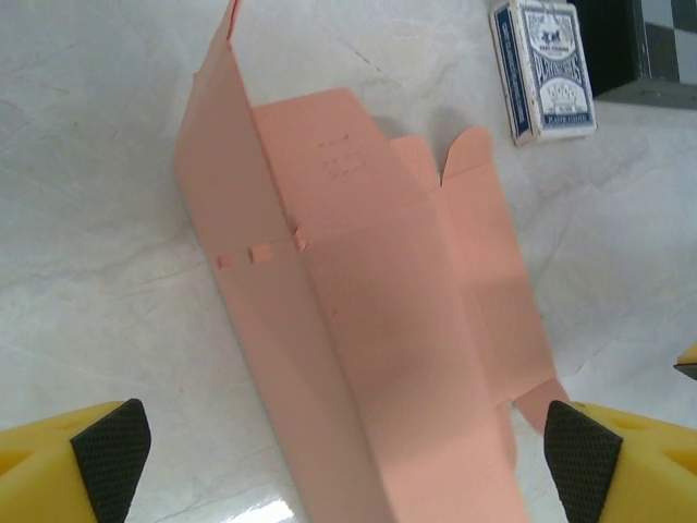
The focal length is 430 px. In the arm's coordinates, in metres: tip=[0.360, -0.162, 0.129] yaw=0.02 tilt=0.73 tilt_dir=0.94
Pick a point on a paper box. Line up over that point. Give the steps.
Paper box: pixel (370, 327)
Spot straight below the gripper: (225, 367)
Gap right in the picture ≈ 0.010 m
Gap up in the picture ≈ 0.021 m
Picture right, in the arm's axes = (cos(yaw), sin(yaw)) = (cos(0.02), sin(0.02)) = (1.000, 0.020)
Picture up, in the arm's axes = (-sin(yaw), cos(yaw)) = (-0.020, 1.000)
Move = gap right × picture right + gap up × picture up = 0.010 × (1.000, 0.020) + 0.021 × (-0.020, 1.000) = (0.010, 0.021) m
Target = tip + move = (0.360, -0.162) + (0.010, 0.021) = (0.370, -0.141) m
Distance to move = √(0.010² + 0.021²) = 0.023 m
Lined up already (within 0.02 m)? 0.023 ≥ 0.02, so no
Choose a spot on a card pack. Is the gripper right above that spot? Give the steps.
Card pack: pixel (545, 72)
Spot straight below the gripper: (225, 367)
Gap right in the picture ≈ 0.194 m
Gap up in the picture ≈ 0.175 m
Picture right, in the arm's axes = (cos(yaw), sin(yaw)) = (cos(0.02), sin(0.02)) = (1.000, 0.020)
Picture up, in the arm's axes = (-sin(yaw), cos(yaw)) = (-0.020, 1.000)
Move = gap right × picture right + gap up × picture up = 0.194 × (1.000, 0.020) + 0.175 × (-0.020, 1.000) = (0.191, 0.179) m
Target = tip + move = (0.360, -0.162) + (0.191, 0.179) = (0.551, 0.017) m
Distance to move = √(0.191² + 0.179²) = 0.262 m
Lined up (within 0.02 m)? 0.262 ≥ 0.02, so no
